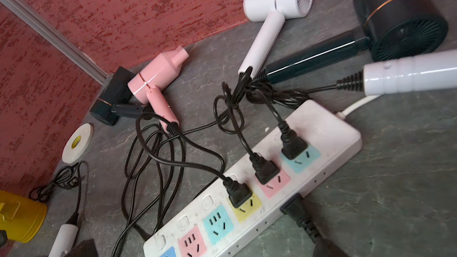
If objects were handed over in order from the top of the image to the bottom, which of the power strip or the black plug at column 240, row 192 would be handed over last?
The power strip.

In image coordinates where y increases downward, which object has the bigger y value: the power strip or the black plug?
The power strip.

